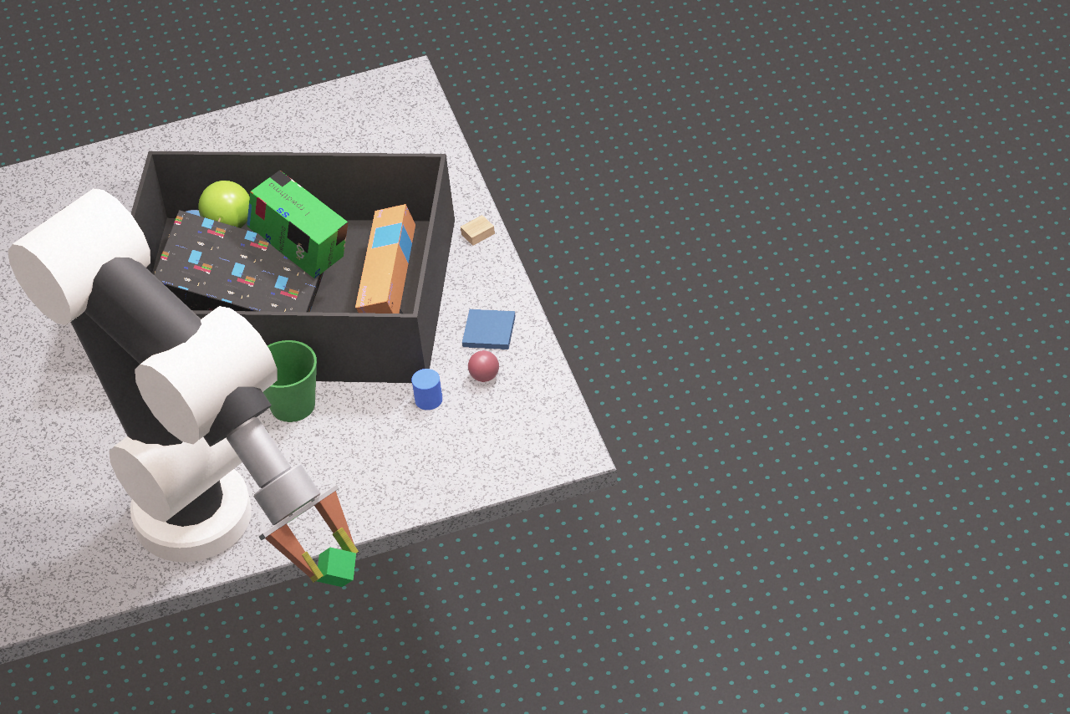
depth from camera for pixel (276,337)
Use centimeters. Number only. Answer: 353
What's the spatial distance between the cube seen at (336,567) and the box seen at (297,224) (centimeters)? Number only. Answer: 57
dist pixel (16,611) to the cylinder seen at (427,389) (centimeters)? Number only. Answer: 57
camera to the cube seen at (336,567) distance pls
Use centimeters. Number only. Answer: 318
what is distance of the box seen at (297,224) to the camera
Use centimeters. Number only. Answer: 357
